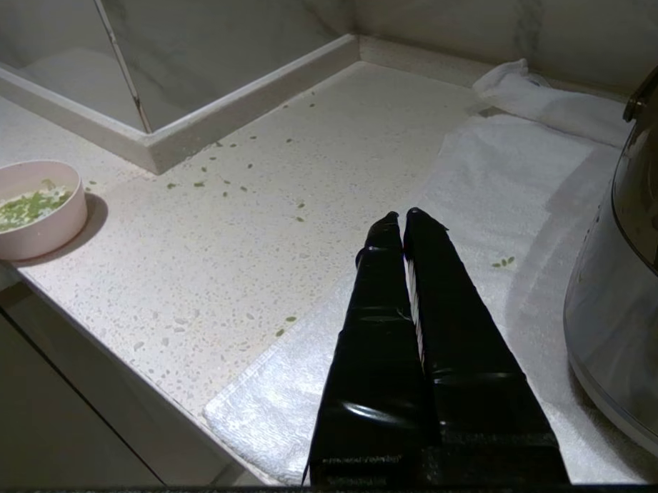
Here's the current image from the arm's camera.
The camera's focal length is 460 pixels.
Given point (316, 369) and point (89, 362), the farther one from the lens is point (89, 362).
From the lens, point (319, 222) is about 483 millimetres away.
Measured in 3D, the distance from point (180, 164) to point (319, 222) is 216 millimetres.
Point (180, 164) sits 585 millimetres from the camera.
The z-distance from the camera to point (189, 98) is 579 millimetres.
